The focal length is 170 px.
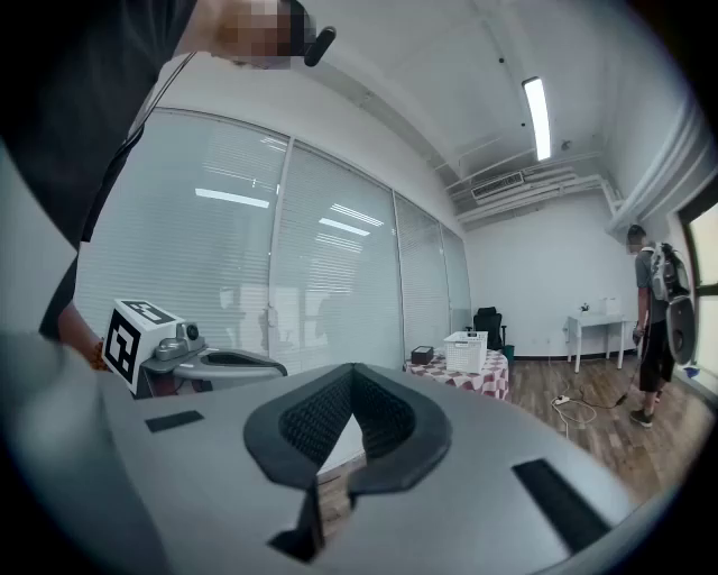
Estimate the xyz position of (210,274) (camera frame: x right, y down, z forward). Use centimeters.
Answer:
(-69.8, -4.9, 64.7)

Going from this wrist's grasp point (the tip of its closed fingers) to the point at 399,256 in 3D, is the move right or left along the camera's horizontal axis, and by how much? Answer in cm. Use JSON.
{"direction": "right", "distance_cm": 40.0}

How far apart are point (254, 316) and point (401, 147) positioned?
2670 millimetres

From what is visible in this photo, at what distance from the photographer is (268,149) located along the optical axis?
0.864 meters

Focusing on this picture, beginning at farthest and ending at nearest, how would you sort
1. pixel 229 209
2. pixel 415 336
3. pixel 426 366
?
pixel 415 336, pixel 426 366, pixel 229 209

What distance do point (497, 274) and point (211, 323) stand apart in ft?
12.543

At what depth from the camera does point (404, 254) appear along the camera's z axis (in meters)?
1.646

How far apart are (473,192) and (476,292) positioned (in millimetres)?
1826

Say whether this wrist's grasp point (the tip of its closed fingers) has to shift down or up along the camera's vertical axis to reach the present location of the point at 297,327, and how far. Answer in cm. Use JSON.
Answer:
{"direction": "down", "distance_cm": 18.8}

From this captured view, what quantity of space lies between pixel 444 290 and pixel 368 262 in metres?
1.372

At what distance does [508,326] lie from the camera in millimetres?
2404

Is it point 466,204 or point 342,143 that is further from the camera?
point 466,204

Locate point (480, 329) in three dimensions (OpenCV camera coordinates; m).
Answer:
(2.204, 0.807, 2.620)

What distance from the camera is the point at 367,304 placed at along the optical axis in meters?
1.272

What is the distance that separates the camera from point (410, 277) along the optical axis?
1654 mm

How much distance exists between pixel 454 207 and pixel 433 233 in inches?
57.89

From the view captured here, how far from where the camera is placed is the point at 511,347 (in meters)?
2.256

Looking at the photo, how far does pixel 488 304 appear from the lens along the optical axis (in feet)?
8.882

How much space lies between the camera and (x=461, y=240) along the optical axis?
9.578 feet

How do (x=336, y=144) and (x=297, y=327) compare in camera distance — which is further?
(x=336, y=144)

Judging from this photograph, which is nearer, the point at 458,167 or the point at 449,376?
the point at 449,376

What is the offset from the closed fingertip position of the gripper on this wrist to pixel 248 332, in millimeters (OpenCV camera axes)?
(-534, 183, 625)

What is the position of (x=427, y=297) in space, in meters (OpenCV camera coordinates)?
(0.784, 0.137, 1.830)

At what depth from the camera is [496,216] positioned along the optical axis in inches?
103.26

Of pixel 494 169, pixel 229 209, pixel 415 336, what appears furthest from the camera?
pixel 494 169

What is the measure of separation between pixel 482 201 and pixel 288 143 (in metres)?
3.022

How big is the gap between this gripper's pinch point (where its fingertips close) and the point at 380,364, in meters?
1.322
